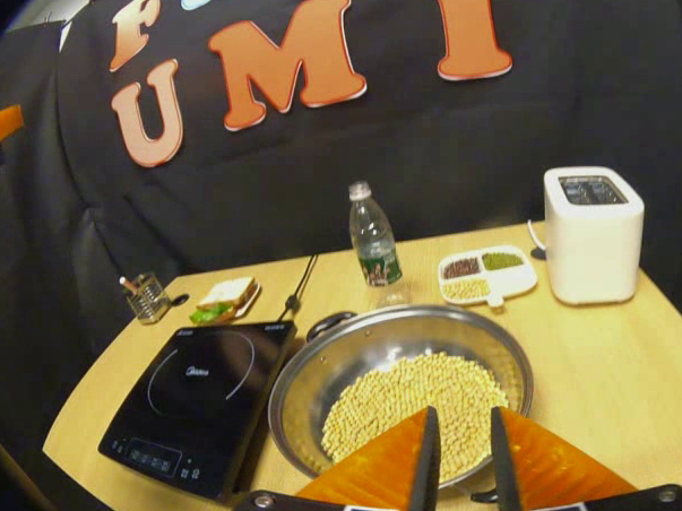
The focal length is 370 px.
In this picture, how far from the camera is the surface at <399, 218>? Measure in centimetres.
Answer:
84.4 centimetres.
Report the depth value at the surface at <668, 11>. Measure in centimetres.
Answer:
36.9 centimetres.
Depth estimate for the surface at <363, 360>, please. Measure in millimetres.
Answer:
434 millimetres.
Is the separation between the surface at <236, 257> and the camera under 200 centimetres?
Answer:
Yes.
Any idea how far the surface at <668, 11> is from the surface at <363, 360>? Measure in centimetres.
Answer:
101.6 centimetres.
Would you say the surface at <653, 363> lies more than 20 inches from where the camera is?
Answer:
No.
